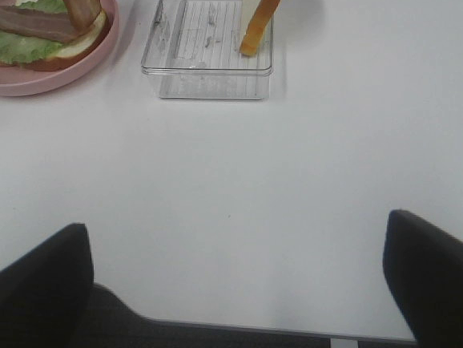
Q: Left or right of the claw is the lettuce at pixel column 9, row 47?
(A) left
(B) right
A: A
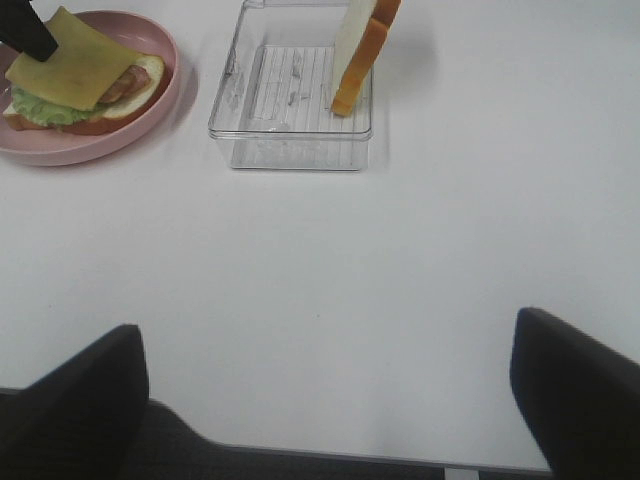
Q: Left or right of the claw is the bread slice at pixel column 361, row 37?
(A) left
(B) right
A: B
